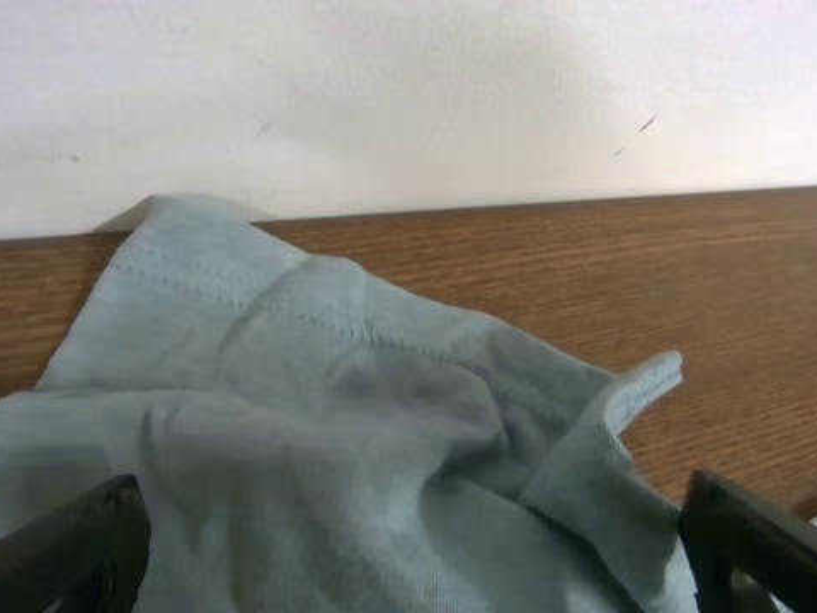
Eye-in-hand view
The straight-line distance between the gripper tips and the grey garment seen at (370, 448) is 2.7 cm.
